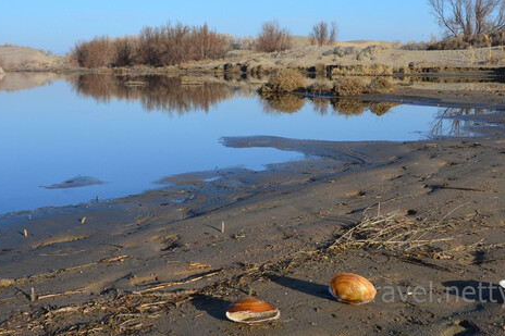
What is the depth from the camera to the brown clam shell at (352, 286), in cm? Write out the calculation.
Edge pixels: (329, 283), (376, 294)
True span across the view ≈ 25.9 cm
Span in the image = √((376 - 329)² + (294 - 283)²) = 48 px
Focal length ≈ 560 px
Distance = focal length × true span / span in the image = 560 × 25.9 / 48 = 302.2 cm
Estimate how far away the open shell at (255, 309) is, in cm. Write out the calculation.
Edge pixels: (225, 312), (280, 312)
True span across the view ≈ 27.7 cm
Span in the image = 280 - 225 = 55 px
Distance = focal length × true span / span in the image = 560 × 27.7 / 55 = 282.0 cm
